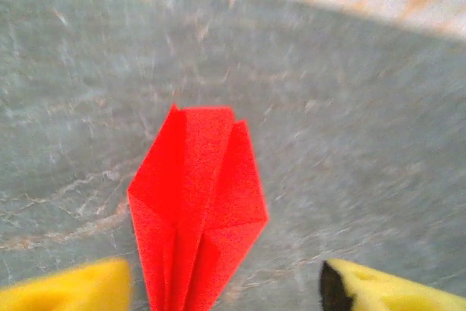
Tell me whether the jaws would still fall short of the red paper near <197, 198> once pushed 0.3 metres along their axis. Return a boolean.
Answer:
false
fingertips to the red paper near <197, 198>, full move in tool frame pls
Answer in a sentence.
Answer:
It's 0.019 metres to the left, 0.066 metres down and 0.145 metres forward in the gripper's frame.
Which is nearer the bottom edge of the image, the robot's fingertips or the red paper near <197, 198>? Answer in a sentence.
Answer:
The robot's fingertips are closer to the bottom edge than the red paper near <197, 198>.
